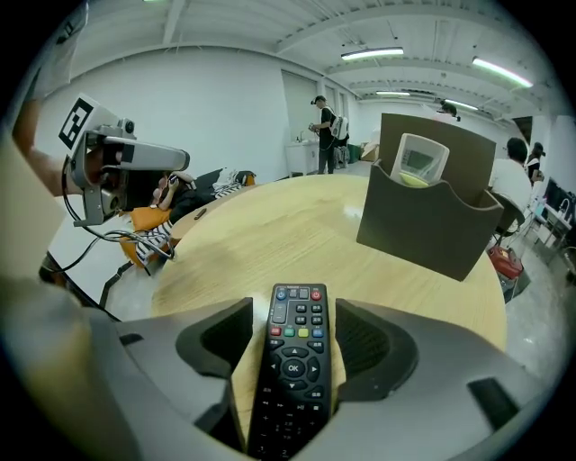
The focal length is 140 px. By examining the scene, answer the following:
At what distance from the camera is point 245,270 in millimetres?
168

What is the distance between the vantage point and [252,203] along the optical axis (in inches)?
13.02

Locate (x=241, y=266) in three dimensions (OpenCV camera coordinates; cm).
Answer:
(-6.6, 4.5, 17.5)

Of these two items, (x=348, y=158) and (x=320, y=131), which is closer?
(x=320, y=131)

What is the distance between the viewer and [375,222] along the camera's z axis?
0.493 feet

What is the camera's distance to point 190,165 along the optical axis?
1.637 m

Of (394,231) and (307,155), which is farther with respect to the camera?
(307,155)

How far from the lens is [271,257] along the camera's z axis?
182 mm

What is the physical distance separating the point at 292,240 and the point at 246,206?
0.588ft

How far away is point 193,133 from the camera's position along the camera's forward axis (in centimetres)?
148.4

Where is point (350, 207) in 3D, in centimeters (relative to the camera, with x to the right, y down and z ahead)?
(11.8, -4.9, 25.3)

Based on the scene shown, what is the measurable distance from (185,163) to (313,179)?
353 mm

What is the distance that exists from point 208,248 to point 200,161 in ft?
7.374

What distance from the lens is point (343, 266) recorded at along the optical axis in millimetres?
154

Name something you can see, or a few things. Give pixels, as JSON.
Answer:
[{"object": "white remote", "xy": [418, 161]}, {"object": "dark brown container", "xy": [431, 224]}, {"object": "black remote control", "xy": [293, 370]}]

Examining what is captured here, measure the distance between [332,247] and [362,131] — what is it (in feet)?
21.389

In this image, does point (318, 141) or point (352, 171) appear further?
point (352, 171)

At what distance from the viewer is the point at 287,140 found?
2.661m
